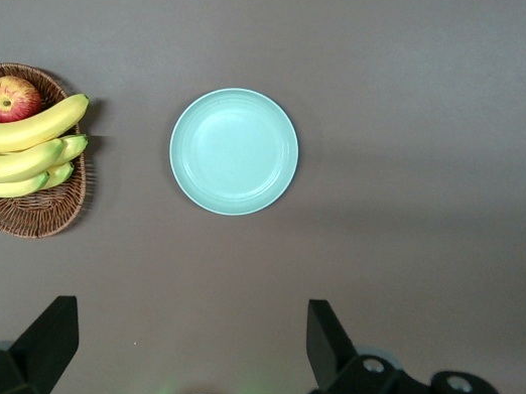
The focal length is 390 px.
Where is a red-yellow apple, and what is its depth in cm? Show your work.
Pixel: (11, 98)
Opposite edges: (4, 77), (19, 120)
Size in pixels = √((19 - 4)² + (120 - 77)²) = 46 px
Actual size ≈ 6.4 cm
Distance = focal length · actual size / size in pixels = 390 · 6.4 / 46 = 54.3 cm
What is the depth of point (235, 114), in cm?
61.5
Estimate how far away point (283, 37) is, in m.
0.593
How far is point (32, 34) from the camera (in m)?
0.610
